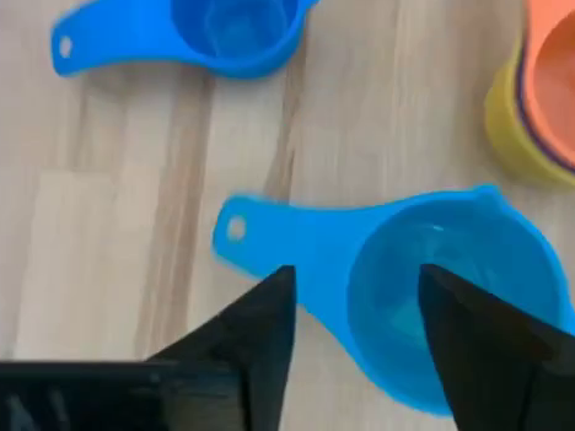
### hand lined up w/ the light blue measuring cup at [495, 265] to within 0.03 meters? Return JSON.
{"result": false}

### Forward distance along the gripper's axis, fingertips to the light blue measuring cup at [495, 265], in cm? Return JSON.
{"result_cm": 6.2}

